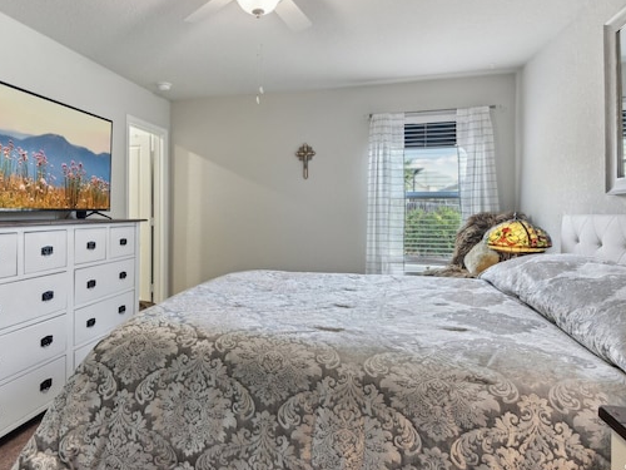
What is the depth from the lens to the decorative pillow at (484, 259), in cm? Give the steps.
Edges: (467, 273), (498, 253)
Real size parallel to the image plane ~ 28.8 cm
Size in the image = sqrt((498 - 467)**2 + (273 - 253)**2) = 37 px
Focal length ~ 380 px
Depth = focal length * real size / size in the image = 380 * 28.8 / 37 = 295.8 cm
